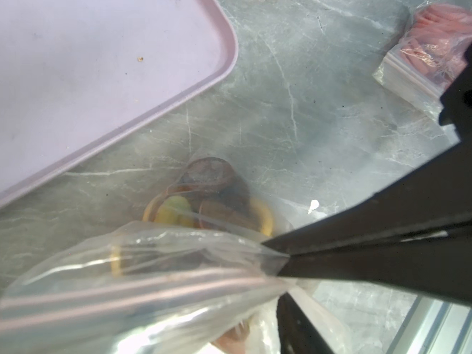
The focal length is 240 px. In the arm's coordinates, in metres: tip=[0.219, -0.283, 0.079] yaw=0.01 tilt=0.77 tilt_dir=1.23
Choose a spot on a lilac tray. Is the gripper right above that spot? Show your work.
Lilac tray: at (20, 83)
Where the gripper would land: (186, 278)
Error right in the picture ~ -0.105 m
Error up in the picture ~ 0.109 m
Picture right, in the arm's axes = (cos(yaw), sin(yaw)) = (cos(0.01), sin(0.01)) = (1.000, 0.010)
Picture up, in the arm's axes = (-sin(yaw), cos(yaw)) = (-0.010, 1.000)
Move = error right * picture right + error up * picture up = -0.105 * (1.000, 0.010) + 0.109 * (-0.010, 1.000) = (-0.106, 0.108) m
Target = tip + move = (0.219, -0.283) + (-0.106, 0.108) = (0.113, -0.175) m
Length of the move = sqrt((-0.106)**2 + 0.108**2) = 0.151 m
Lined up (within 0.02 m)? 0.151 >= 0.02, so no
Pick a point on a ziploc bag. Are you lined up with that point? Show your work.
Ziploc bag: at (420, 66)
Where the gripper would land: (186, 278)
Error right in the picture ~ 0.206 m
Error up in the picture ~ 0.165 m
Picture right, in the arm's axes = (cos(yaw), sin(yaw)) = (cos(0.01), sin(0.01)) = (1.000, 0.010)
Picture up, in the arm's axes = (-sin(yaw), cos(yaw)) = (-0.010, 1.000)
Move = error right * picture right + error up * picture up = 0.206 * (1.000, 0.010) + 0.165 * (-0.010, 1.000) = (0.204, 0.167) m
Target = tip + move = (0.219, -0.283) + (0.204, 0.167) = (0.423, -0.116) m
Length of the move = sqrt(0.204**2 + 0.167**2) = 0.264 m
Lined up (within 0.02 m)? 0.264 >= 0.02, so no
